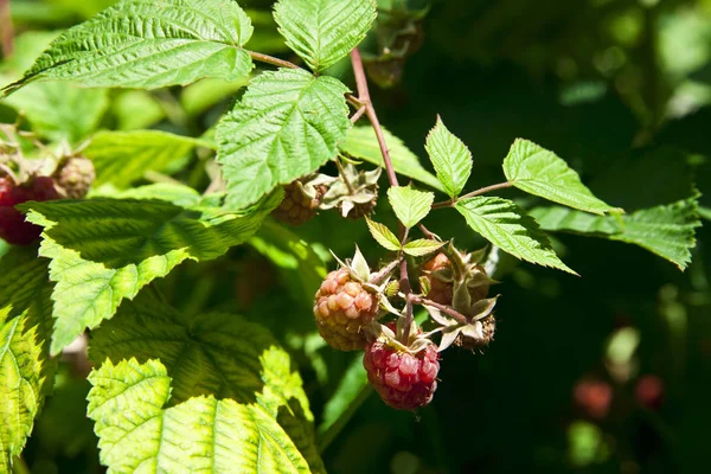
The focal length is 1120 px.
**Question:** The berry cluster near <390, 341> is how far from the green leaf near <125, 250>?
**Answer:** 0.069 m

**Question:** please estimate depth for the berry cluster near <390, 341>
**Answer:** 0.250 m

**Question:** Give the depth of the green leaf near <125, 250> relative to the camera.
**Answer:** 0.269 m

**Question:** Looking at this photo, what's the depth of the surface at <157, 223>?
**Answer:** 0.286 m

**Question:** Quick one: depth of the surface at <318, 19>?
**Answer:** 0.277 m

**Question:** the depth at the surface at <74, 242>?
**Answer:** 0.264 m

**Question:** Estimate how far from the lens the surface at <82, 228> is.
**Answer:** 0.269 m

**Question:** What's the 3D distance the surface at <82, 228> to the surface at <318, 19>?
**Answer:** 0.077 m

